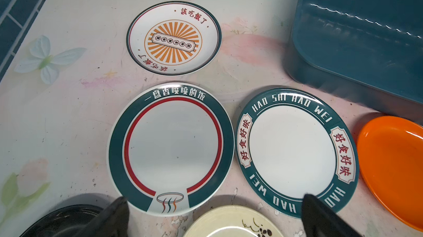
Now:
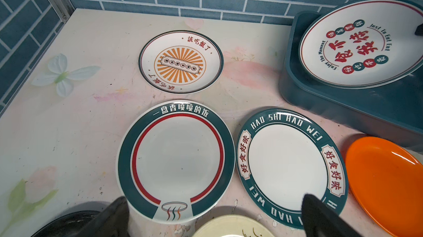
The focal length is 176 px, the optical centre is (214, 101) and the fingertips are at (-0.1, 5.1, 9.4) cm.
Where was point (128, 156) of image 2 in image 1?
[120, 146]
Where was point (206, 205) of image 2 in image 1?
[204, 196]
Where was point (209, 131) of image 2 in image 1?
[206, 115]
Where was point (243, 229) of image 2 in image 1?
[243, 219]
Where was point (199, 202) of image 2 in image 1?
[196, 192]
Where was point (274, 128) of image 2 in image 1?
[277, 110]
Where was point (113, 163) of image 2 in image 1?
[105, 154]
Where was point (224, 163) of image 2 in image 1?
[223, 151]
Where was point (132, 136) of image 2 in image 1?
[123, 124]
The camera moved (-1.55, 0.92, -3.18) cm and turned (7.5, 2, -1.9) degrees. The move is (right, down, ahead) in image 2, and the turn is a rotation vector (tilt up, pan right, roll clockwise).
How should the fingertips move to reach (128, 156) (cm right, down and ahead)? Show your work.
Match in image 1: (120, 146)
Lens distortion: small
Without the rotation = (120, 146) rotated by (-7.5, -2, 1.9) degrees = (106, 169)
Parallax in x = 106 - 128 = -22 px
Pixels from centre = 106 - 214 = -108 px
Depth = (focal length * move right - pixels from centre * move ahead) / parallax = (176 * (-1.55) - (-108) * (-3.18)) / (-22) = (-272.8 - 343.44) / (-22) = -616.24 / (-22) = 28.0 cm
Right of the camera: about -13.6 cm
Down from the camera: about 8.2 cm
From the fingertips = (right, down, depth) - fingertips = (-13.6, 8.2, 28.0) - (-0.1, 5.1, 9.4) = (-13.5, 3.1, 18.6) cm
Between the fingers? no
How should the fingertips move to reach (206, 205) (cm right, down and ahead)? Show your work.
Match in image 1: (204, 196)
Lens distortion: small
Without the rotation = (204, 196) rotated by (-7.5, -2, 1.9) degrees = (193, 228)
Parallax in y = 228 - 205 = 23 px
Pixels from centre = 228 - 101 = 127 px
Depth = (focal length * move down - pixels from centre * move ahead) / parallax = (176 * 0.92 - 127 * (-3.18)) / 23 = (161.92 - (-403.86)) / 23 = 565.78 / 23 = 24.6 cm
Right of the camera: about -1.1 cm
Down from the camera: about 13.6 cm
From the fingertips = (right, down, depth) - fingertips = (-1.1, 13.6, 24.6) - (-0.1, 5.1, 9.4) = (-1.0, 8.5, 15.2) cm
Between the fingers? no
